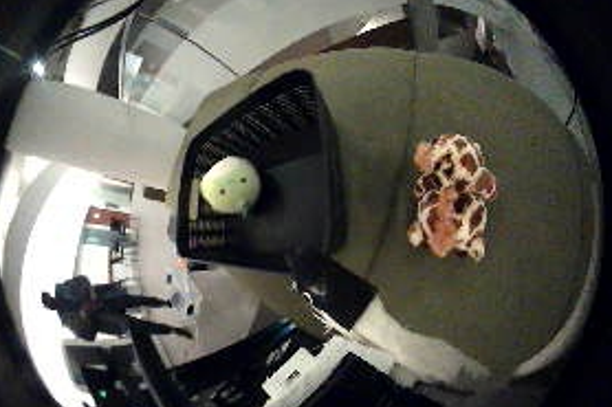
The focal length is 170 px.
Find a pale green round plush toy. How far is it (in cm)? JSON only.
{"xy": [232, 183], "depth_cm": 30.5}
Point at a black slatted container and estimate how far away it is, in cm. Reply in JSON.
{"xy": [280, 128], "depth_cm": 35.2}
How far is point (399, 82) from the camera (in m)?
0.257
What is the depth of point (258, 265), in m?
0.220
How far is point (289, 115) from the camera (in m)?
0.305
